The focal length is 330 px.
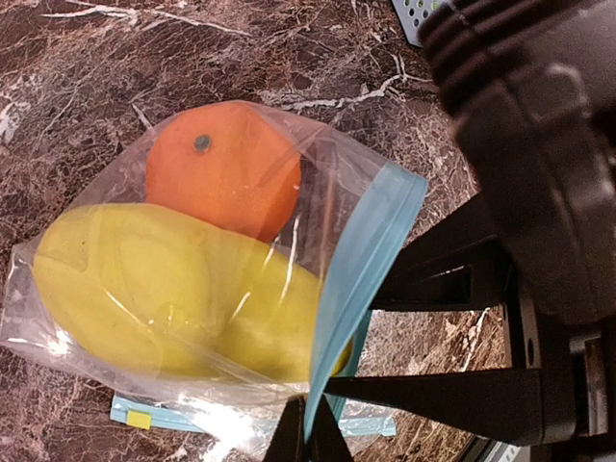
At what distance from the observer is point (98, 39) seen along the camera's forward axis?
0.178 meters

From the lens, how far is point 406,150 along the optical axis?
0.268m

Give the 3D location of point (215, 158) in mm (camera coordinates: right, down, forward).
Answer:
(-34, -30, 128)

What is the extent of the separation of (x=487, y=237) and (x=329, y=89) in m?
0.194

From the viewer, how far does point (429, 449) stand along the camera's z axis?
24.1 centimetres

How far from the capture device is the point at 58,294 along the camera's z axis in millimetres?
93

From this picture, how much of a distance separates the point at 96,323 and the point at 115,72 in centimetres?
17.4

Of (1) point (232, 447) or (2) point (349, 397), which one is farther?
(1) point (232, 447)

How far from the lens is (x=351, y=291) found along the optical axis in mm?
69

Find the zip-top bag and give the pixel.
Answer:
(332, 183)

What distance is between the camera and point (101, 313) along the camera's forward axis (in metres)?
0.092

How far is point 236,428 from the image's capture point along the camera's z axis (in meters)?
0.179

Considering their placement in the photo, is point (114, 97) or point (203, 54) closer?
point (114, 97)

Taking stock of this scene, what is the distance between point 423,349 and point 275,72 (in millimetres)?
250

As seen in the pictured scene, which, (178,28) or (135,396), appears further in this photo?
(178,28)

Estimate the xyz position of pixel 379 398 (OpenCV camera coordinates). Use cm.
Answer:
(2.5, 5.2, 9.3)

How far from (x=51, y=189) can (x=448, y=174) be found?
317mm

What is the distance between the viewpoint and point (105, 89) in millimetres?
178
